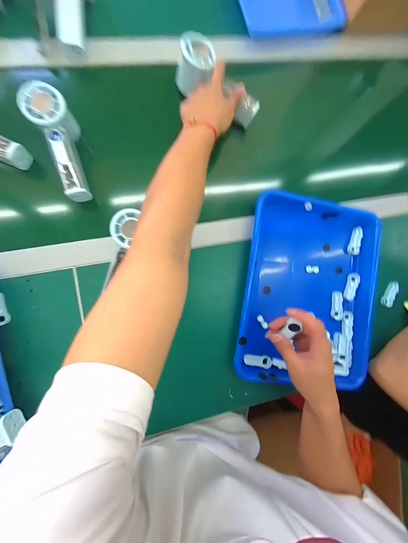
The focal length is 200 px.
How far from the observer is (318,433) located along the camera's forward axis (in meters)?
0.28

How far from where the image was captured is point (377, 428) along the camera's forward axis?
19.24 inches

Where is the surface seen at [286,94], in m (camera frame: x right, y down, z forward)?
(0.381, -0.817, 0.925)

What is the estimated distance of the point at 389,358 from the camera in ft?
1.16

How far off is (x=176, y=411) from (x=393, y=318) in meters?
0.46

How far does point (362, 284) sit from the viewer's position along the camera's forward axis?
379mm

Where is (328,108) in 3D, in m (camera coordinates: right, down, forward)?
(0.541, -0.706, 0.867)

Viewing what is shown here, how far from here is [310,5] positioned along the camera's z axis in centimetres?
40.3

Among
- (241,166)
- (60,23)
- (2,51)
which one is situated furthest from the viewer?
(241,166)

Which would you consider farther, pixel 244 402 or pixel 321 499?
pixel 244 402

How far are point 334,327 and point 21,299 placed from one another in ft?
1.78

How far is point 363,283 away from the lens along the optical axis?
37.7 centimetres

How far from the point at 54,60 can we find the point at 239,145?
3.389 feet

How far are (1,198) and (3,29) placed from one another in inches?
24.38

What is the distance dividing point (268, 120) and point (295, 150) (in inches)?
8.51

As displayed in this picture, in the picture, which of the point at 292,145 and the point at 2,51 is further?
the point at 292,145

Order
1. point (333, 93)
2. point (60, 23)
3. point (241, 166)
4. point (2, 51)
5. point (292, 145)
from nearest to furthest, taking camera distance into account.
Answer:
point (60, 23)
point (2, 51)
point (333, 93)
point (292, 145)
point (241, 166)

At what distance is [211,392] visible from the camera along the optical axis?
0.37m

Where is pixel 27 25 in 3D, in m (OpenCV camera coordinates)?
(-0.311, -0.435, 0.354)

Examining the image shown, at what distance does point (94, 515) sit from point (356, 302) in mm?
451

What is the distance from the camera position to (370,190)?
1.12m

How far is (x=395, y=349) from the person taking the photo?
34.7 cm

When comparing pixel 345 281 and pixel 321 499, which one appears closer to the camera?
pixel 321 499
